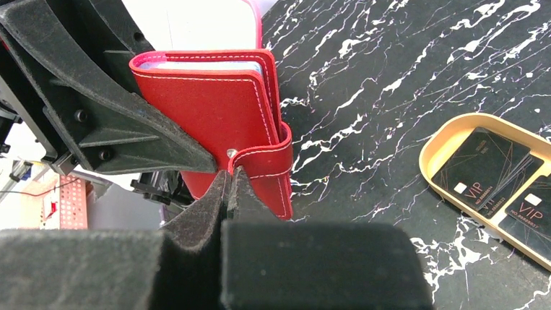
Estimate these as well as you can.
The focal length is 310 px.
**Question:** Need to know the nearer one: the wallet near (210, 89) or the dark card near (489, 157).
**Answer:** the wallet

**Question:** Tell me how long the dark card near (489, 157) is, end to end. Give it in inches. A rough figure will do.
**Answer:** around 3 inches

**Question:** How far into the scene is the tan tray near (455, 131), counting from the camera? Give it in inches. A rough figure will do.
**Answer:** around 15 inches

